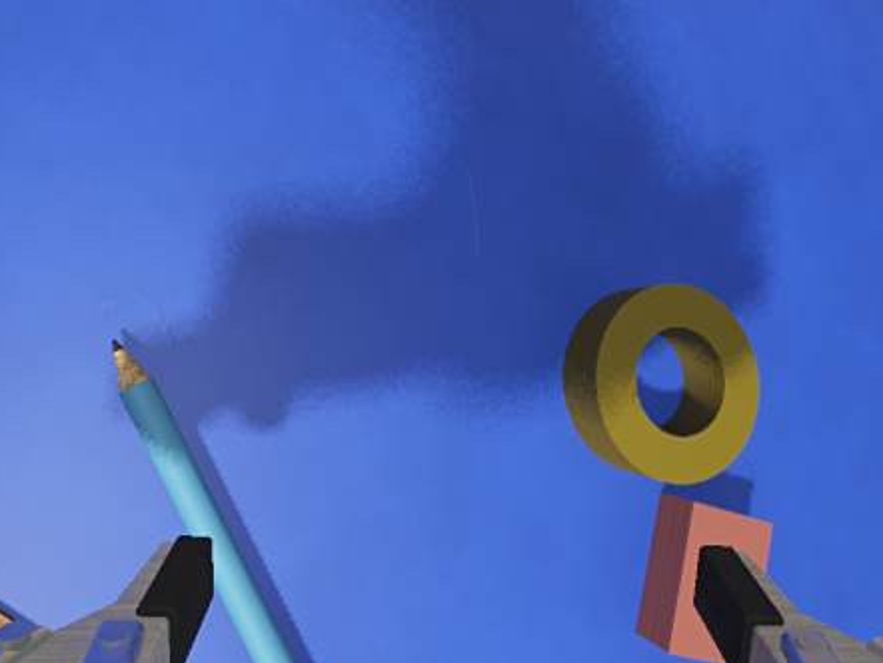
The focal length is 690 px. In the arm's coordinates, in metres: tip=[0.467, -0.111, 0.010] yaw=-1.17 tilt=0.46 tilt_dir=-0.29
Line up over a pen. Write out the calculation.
Pen: at (212, 522)
Going straight down, the gripper lands at: (378, 508)
Offset right in the image ≈ -0.043 m
Offset up in the image ≈ 0.000 m
Image right, in the arm's axes = (cos(yaw), sin(yaw)) = (cos(-1.17), sin(-1.17)) = (0.390, -0.921)
Image up, in the arm's axes = (-sin(yaw), cos(yaw)) = (0.921, 0.390)
Move = offset right * image right + offset up * image up = -0.043 * (0.390, -0.921) + 0.000 * (0.921, 0.390) = (-0.017, 0.040) m
Target = tip + move = (0.467, -0.111) + (-0.017, 0.040) = (0.450, -0.071) m
Length of the move = sqrt((-0.017)^2 + 0.040^2) = 0.043 m
Lined up to begin with (within 0.02 m)? 0.043 >= 0.02, so no
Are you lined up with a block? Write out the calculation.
Block: at (678, 570)
Going straight down, the gripper lands at: (378, 508)
Offset right in the image ≈ 0.087 m
Offset up in the image ≈ -0.018 m
Image right, in the arm's axes = (cos(yaw), sin(yaw)) = (cos(-1.17), sin(-1.17)) = (0.390, -0.921)
Image up, in the arm's axes = (-sin(yaw), cos(yaw)) = (0.921, 0.390)
Move = offset right * image right + offset up * image up = 0.087 * (0.390, -0.921) + (-0.018) * (0.921, 0.390) = (0.017, -0.087) m
Target = tip + move = (0.467, -0.111) + (0.017, -0.087) = (0.484, -0.198) m
Length of the move = sqrt(0.017^2 + (-0.087)^2) = 0.089 m
Lined up (within 0.02 m)? 0.089 >= 0.02, so no
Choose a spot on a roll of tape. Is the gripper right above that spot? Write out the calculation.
Roll of tape: at (706, 394)
Going straight down, the gripper lands at: (378, 508)
Offset right in the image ≈ 0.101 m
Offset up in the image ≈ 0.031 m
Image right, in the arm's axes = (cos(yaw), sin(yaw)) = (cos(-1.17), sin(-1.17)) = (0.390, -0.921)
Image up, in the arm's axes = (-sin(yaw), cos(yaw)) = (0.921, 0.390)
Move = offset right * image right + offset up * image up = 0.101 * (0.390, -0.921) + 0.031 * (0.921, 0.390) = (0.068, -0.081) m
Target = tip + move = (0.467, -0.111) + (0.068, -0.081) = (0.535, -0.192) m
Length of the move = sqrt(0.068^2 + (-0.081)^2) = 0.106 m
Lined up (within 0.02 m)? 0.106 >= 0.02, so no
